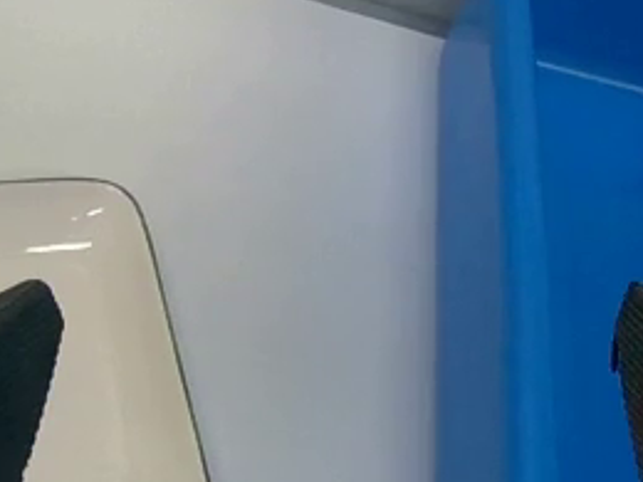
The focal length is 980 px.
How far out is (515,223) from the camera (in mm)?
382

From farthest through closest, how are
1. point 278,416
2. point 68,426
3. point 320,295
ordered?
point 320,295, point 278,416, point 68,426

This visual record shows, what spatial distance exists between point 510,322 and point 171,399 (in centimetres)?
16.9

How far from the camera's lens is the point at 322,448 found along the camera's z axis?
1.519 feet

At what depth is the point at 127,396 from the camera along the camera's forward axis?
444mm

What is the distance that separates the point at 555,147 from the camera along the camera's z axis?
600 millimetres

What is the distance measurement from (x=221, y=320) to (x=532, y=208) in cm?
17.0

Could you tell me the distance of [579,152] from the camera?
23.88 inches

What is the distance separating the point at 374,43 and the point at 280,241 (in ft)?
0.538

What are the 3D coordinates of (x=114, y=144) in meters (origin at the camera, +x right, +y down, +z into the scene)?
(-0.107, -0.050, 0.509)

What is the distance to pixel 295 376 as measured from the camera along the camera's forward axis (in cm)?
47.6

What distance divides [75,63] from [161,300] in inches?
5.85

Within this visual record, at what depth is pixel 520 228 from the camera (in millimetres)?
381

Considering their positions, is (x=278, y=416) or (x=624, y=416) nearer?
(x=278, y=416)

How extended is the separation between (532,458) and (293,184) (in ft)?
0.790

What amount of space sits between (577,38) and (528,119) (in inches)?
9.15

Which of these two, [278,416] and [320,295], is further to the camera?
[320,295]

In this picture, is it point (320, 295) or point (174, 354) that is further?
point (320, 295)

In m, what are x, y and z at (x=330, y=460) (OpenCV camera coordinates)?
(0.005, 0.102, 0.460)

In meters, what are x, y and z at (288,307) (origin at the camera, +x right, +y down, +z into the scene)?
(-0.016, 0.033, 0.493)

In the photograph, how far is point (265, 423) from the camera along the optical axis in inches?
18.10

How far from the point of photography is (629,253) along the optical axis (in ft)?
1.898

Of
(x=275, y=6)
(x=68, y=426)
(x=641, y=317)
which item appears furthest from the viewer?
(x=275, y=6)
